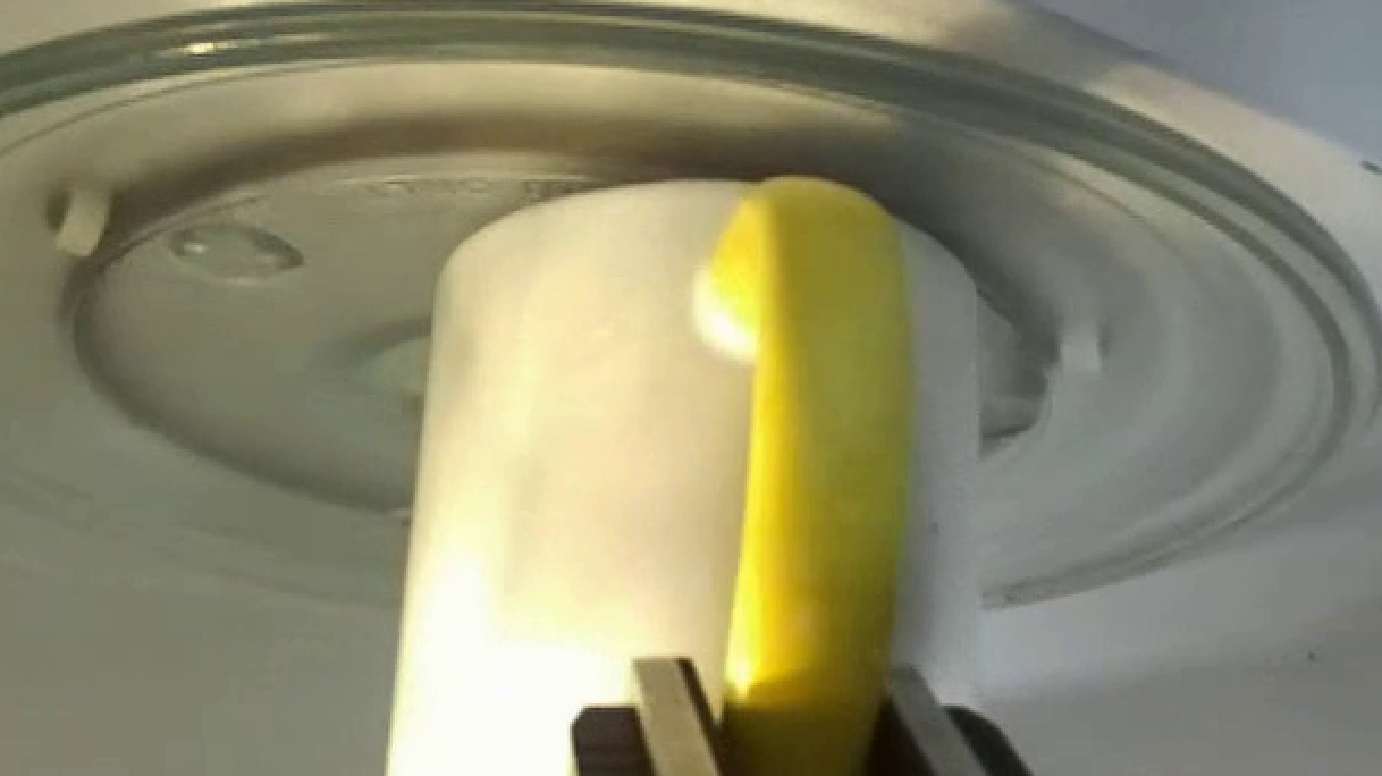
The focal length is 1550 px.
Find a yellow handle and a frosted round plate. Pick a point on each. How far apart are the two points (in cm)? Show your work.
Yellow handle: at (811, 255), depth ~ 16.2 cm
Frosted round plate: at (114, 243), depth ~ 24.3 cm
Difference in the image plane ~ 9.3 cm
Depth difference = 24.3 - 16.2 = 8.1 cm
Straight-line distance = sqrt(difference in the image plane**2 + depth difference**2) = sqrt(9.3**2 + 8.1**2) = 12.3 cm
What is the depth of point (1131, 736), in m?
0.349
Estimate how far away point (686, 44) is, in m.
0.179
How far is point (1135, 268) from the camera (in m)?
0.212
